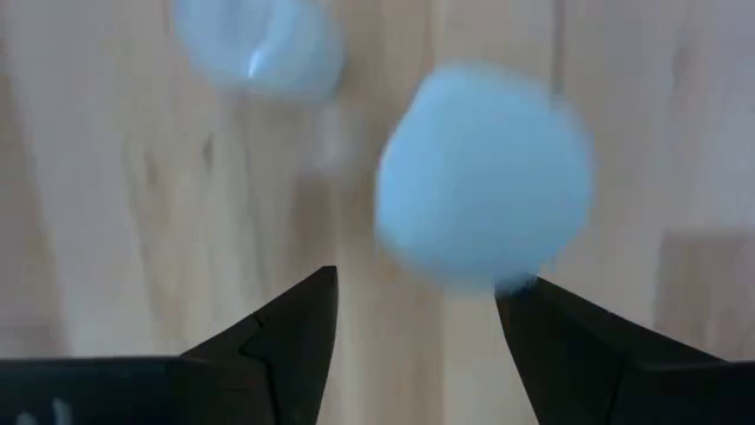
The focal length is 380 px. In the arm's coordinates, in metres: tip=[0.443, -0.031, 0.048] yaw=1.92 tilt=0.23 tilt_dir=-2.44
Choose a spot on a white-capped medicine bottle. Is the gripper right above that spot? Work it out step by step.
White-capped medicine bottle: at (484, 177)
Going straight down, the gripper lands at: (415, 246)
Error right in the image ≈ 0.012 m
Error up in the image ≈ 0.031 m
Image right, in the arm's axes = (cos(yaw), sin(yaw)) = (cos(1.92), sin(1.92)) = (-0.342, 0.940)
Image up, in the arm's axes = (-sin(yaw), cos(yaw)) = (-0.940, -0.342)
Move = error right · image right + error up · image up = 0.012 · (-0.342, 0.940) + 0.031 · (-0.940, -0.342) = (-0.033, 0.001) m
Target = tip + move = (0.443, -0.031) + (-0.033, 0.001) = (0.410, -0.030) m
Length of the move = √((-0.033)² + 0.001²) = 0.033 m
Lined up (within 0.02 m)? 0.033 ≥ 0.02, so no
